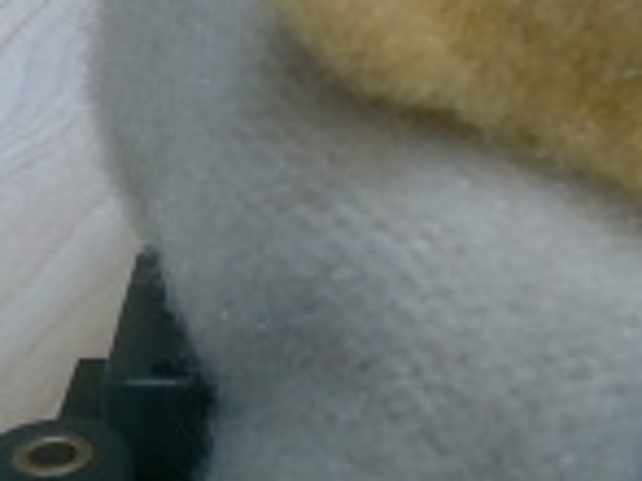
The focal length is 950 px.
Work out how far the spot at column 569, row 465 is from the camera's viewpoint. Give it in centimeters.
The depth is 6.2 cm.
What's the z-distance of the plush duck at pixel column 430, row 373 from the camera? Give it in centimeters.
About 6.2 cm.
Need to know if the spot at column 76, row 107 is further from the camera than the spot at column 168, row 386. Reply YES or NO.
YES
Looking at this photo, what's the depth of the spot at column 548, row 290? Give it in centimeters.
6.2 cm or so.
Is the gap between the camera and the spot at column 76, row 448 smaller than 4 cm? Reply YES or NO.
NO
